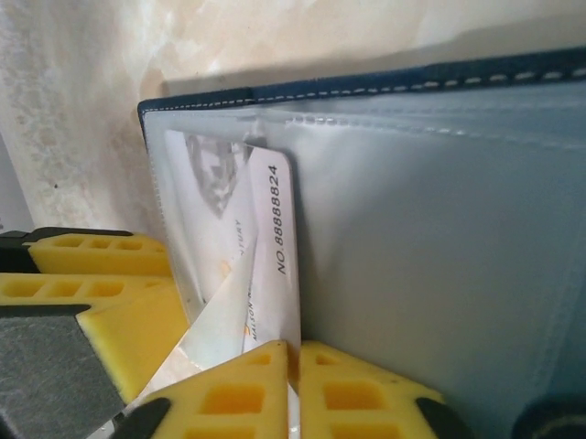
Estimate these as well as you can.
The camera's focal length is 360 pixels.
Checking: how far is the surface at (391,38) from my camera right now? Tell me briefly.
The surface at (391,38) appears at a camera distance of 2.4 in.

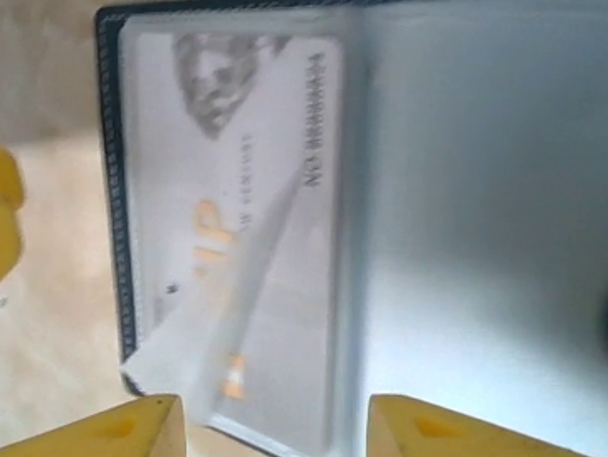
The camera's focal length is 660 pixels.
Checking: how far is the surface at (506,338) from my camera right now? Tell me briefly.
The surface at (506,338) appears at a camera distance of 4.8 in.

